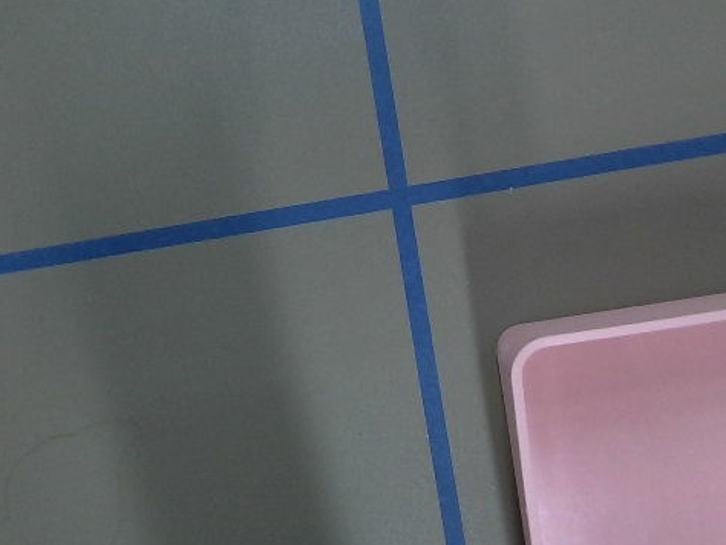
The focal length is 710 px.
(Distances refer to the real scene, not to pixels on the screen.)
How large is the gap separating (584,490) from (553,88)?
20.7 cm

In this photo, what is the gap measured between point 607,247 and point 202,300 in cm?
20.9

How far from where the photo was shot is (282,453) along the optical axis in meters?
0.370

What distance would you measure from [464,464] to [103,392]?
0.191 m

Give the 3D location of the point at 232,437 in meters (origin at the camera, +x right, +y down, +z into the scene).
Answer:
(-0.068, 0.086, 0.371)

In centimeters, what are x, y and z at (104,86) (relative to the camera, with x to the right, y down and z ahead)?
(-13.1, -9.4, 36.4)

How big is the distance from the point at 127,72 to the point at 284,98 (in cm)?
8.0

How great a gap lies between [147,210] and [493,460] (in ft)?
0.721

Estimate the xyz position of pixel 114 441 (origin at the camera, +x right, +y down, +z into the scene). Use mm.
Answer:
(-129, 88, 373)

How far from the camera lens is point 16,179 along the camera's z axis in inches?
14.49

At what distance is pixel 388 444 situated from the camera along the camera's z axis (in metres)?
0.368

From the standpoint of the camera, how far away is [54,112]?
36.6 cm

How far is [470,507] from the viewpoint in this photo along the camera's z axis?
36.8cm

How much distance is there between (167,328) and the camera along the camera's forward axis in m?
0.369

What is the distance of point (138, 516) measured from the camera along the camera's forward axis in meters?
0.375

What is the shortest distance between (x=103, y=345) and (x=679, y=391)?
0.297 metres

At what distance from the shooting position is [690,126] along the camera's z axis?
35.3cm

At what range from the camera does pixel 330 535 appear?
1.218 ft
